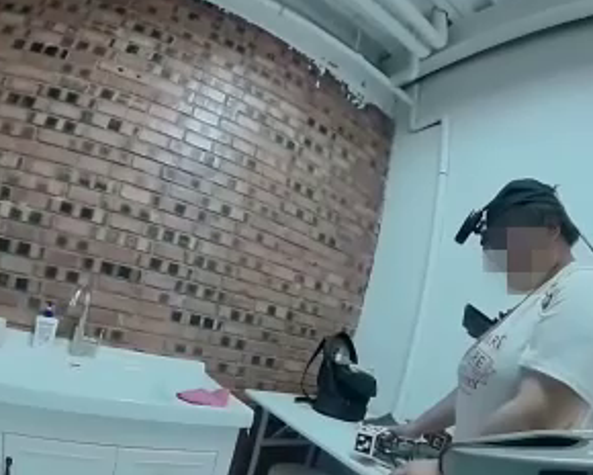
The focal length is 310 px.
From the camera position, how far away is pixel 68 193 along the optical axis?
0.98m

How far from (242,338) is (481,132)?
1620mm

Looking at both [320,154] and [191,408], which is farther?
[320,154]

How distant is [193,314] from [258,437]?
2.137 feet

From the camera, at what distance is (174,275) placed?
46.26 inches

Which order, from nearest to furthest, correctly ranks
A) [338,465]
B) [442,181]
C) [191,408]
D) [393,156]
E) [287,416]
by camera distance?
[191,408] < [287,416] < [338,465] < [442,181] < [393,156]

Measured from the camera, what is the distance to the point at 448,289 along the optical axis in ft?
4.68

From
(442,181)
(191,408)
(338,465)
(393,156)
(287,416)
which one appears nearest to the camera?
(191,408)

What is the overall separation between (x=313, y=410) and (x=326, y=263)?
75.9 centimetres

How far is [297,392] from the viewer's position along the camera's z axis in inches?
57.24

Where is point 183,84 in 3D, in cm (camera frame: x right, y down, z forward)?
(-45.5, -67.9, 130.5)

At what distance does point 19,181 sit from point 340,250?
1.48 metres

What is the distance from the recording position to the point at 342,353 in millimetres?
1236

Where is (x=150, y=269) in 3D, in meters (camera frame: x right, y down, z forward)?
(-0.561, 0.100, 1.121)

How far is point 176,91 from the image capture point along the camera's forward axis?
128.5cm

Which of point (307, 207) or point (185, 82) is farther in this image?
point (307, 207)

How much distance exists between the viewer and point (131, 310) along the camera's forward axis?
3.463 feet

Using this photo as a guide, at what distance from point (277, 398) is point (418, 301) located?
2.772 ft

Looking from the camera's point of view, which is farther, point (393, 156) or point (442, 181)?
point (393, 156)

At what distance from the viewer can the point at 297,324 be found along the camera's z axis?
58.80 inches

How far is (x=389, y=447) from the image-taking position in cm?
72.1

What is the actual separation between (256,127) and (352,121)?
657 mm

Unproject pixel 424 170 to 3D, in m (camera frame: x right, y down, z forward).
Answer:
(0.719, -0.397, 1.815)
